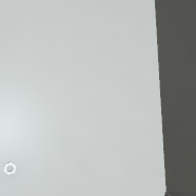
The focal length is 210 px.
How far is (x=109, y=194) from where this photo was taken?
22.2cm

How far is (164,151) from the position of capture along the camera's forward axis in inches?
46.09

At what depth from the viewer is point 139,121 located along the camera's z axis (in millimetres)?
246

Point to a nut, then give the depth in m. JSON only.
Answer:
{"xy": [12, 171], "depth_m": 0.177}

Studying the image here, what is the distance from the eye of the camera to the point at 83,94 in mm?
220

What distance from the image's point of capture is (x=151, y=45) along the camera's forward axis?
0.262 m

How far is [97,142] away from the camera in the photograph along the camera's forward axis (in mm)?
222

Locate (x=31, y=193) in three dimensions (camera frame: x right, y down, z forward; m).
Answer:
(-0.062, 0.090, 0.187)

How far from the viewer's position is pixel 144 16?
0.859ft

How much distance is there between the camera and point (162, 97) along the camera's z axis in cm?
119.6
